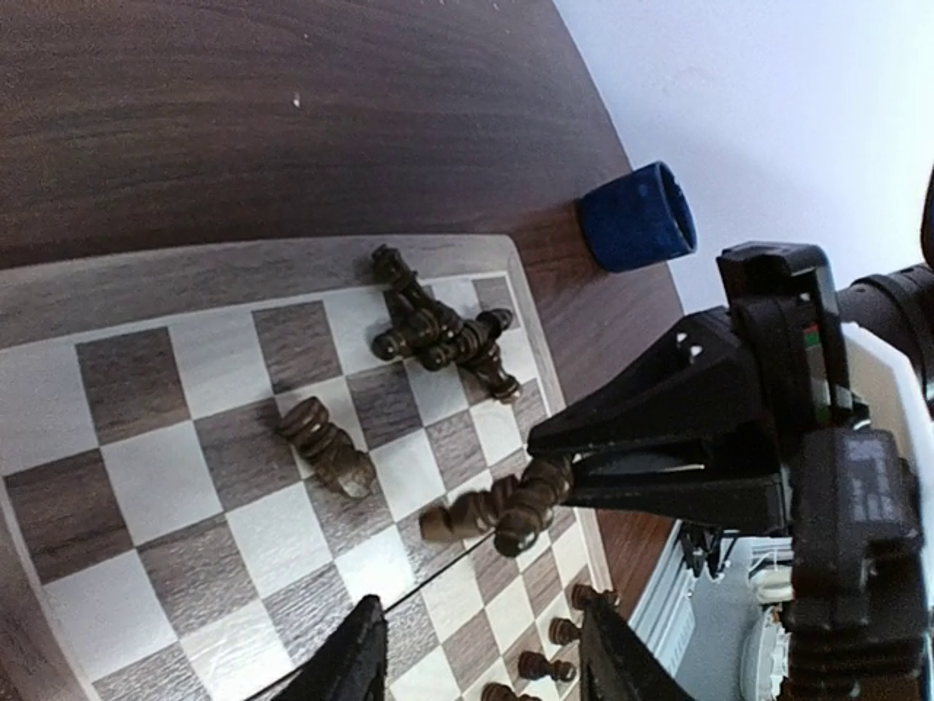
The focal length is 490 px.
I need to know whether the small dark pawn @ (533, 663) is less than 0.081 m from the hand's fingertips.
no
